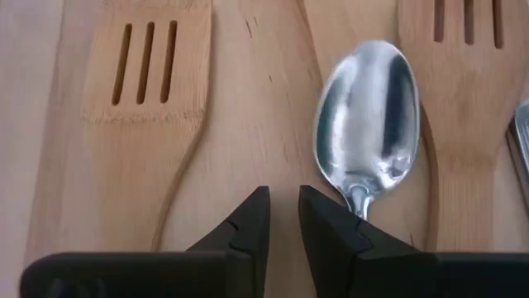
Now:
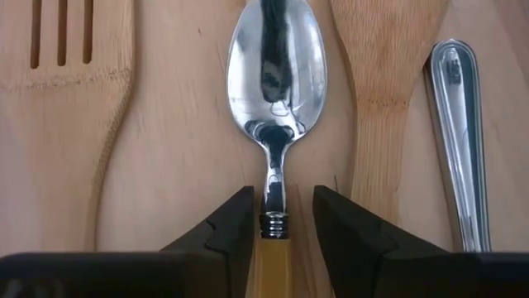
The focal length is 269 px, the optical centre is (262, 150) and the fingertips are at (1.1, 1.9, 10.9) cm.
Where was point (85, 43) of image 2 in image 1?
[164, 84]
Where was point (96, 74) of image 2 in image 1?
[171, 113]
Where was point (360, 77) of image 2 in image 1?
[440, 131]
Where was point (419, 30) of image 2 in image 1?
[502, 89]
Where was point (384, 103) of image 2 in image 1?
[468, 160]
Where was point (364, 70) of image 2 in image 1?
[444, 124]
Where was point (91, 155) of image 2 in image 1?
[156, 193]
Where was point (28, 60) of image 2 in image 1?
[110, 97]
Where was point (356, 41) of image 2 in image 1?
[433, 95]
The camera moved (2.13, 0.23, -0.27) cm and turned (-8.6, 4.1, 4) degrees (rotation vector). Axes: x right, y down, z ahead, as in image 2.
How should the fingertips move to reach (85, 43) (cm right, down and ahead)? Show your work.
Same point in image 1: (164, 84)
Lens distortion: small
Without the rotation = (164, 84) rotated by (8.6, -4.1, -4) degrees = (130, 45)
Shift in x = 130 - 85 = 45 px
Pixels from centre = 130 - 262 = -132 px
Depth = (focal length * move right - pixels from centre * move ahead) / shift = (269 * 2.13 - (-132) * (-0.27)) / 45 = (572.97 - 35.64) / 45 = 537.33 / 45 = 11.9 cm
Right of the camera = (x - centre x) * depth / focal length = (85 - 262) * 11.9 / 269 = -7.8 cm
Down from the camera = (y - centre y) * depth / focal length = (43 - 150) * 11.9 / 269 = -4.7 cm
From the fingertips = (right, down, depth) - fingertips = (-7.8, -4.7, 11.9) - (1.1, 1.9, 10.9) = (-8.9, -6.6, 1.0) cm
Between the fingers? no
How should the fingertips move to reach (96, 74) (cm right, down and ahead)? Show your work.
Same point in image 1: (171, 113)
Lens distortion: small
Without the rotation = (171, 113) rotated by (8.6, -4.1, -4) degrees = (142, 77)
Shift in x = 142 - 96 = 46 px
Pixels from centre = 142 - 262 = -120 px
Depth = (focal length * move right - pixels from centre * move ahead) / shift = (269 * 2.13 - (-120) * (-0.27)) / 46 = (572.97 - 32.4) / 46 = 540.57 / 46 = 11.8 cm
Right of the camera = (x - centre x) * depth / focal length = (96 - 262) * 11.8 / 269 = -7.3 cm
Down from the camera = (y - centre y) * depth / focal length = (74 - 150) * 11.8 / 269 = -3.3 cm
From the fingertips = (right, down, depth) - fingertips = (-7.3, -3.3, 11.8) - (1.1, 1.9, 10.9) = (-8.4, -5.2, 0.9) cm
Between the fingers? no
